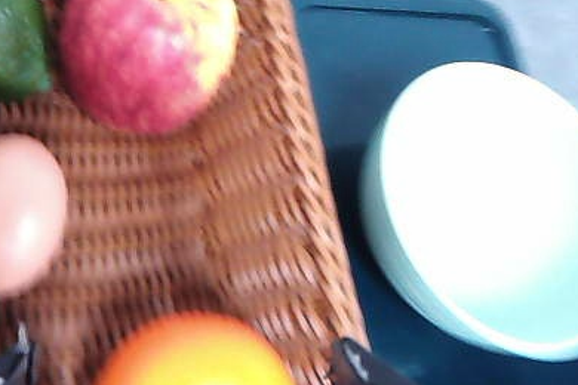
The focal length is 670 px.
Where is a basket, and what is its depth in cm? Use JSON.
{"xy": [209, 215], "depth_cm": 30.8}
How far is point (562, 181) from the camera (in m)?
0.354
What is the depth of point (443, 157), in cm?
35.9
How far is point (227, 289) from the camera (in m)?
0.296
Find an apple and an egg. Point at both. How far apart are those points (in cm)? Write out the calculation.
Apple: pixel (150, 15), depth ≈ 24.8 cm
Egg: pixel (5, 199), depth ≈ 24.1 cm
Gap in the image plane ≈ 8.5 cm
Depth gap = 24.8 - 24.1 = 0.7 cm
Straight-line distance = √(gap in the image plane² + depth gap²) = √(8.5² + 0.7²) = 8.5 cm
